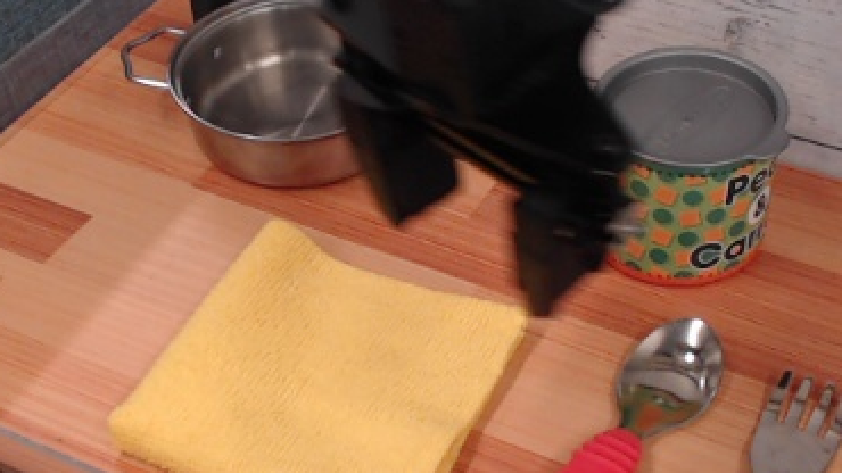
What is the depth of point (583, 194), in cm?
33.3
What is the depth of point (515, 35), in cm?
32.2
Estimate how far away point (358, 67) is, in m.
0.366
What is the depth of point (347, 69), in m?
0.366
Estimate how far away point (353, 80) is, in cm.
36.4
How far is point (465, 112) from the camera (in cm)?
33.1
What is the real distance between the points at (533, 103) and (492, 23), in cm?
2.6
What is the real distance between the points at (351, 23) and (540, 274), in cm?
8.0
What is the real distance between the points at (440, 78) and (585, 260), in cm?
7.3
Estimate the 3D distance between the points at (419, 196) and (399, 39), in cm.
7.9
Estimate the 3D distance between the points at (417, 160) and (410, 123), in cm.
1.1
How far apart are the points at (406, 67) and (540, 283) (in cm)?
6.5
